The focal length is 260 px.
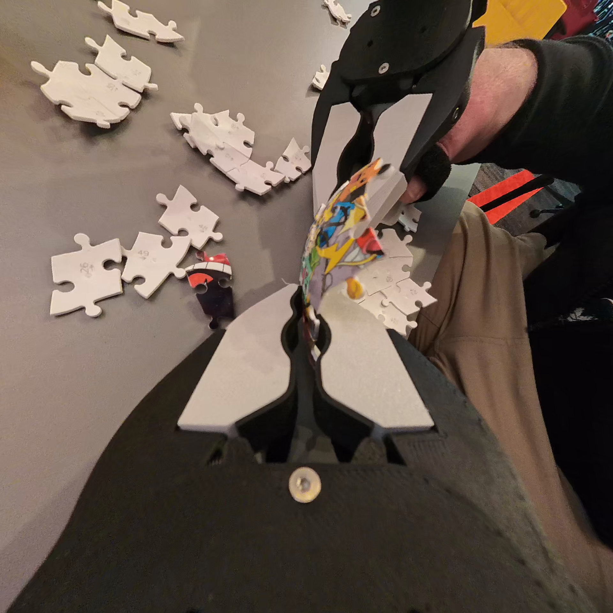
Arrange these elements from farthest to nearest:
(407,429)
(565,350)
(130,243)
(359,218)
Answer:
1. (565,350)
2. (130,243)
3. (359,218)
4. (407,429)

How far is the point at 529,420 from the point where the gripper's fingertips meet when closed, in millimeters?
265

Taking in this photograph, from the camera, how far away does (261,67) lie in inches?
8.57

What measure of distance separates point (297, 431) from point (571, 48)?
32.4 centimetres

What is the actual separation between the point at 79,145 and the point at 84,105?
0.023 metres

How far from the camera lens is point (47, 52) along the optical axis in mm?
144

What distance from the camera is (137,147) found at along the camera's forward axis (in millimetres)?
151

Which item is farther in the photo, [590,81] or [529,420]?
[529,420]

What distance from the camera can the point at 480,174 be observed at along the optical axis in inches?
80.47

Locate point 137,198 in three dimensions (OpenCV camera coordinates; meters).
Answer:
(-0.094, -0.060, 0.143)

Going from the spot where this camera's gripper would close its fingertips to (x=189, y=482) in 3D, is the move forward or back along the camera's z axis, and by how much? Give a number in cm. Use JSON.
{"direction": "back", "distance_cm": 9.4}

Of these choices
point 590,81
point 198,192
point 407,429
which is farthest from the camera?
point 590,81

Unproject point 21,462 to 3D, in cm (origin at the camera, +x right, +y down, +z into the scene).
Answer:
(-10.7, 5.8, 9.6)

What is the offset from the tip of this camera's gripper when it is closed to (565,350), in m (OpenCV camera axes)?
(0.242, 0.051, 0.097)

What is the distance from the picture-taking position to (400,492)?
48mm

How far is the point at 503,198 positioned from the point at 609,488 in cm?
100.1

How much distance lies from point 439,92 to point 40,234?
0.205 metres

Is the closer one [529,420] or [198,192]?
[198,192]

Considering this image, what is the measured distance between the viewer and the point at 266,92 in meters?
0.212

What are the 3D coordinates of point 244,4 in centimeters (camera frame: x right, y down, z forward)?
(-5.6, -27.1, 23.1)

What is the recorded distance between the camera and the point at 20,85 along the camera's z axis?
0.133 metres

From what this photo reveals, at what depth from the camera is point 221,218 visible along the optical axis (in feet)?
0.529

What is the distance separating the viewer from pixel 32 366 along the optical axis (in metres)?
0.105

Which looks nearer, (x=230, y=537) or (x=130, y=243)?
(x=230, y=537)

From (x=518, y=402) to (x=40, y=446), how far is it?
35.2 cm

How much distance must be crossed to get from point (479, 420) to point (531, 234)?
0.442 metres

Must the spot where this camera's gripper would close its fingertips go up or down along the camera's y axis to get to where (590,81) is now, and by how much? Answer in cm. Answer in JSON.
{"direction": "up", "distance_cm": 14.8}
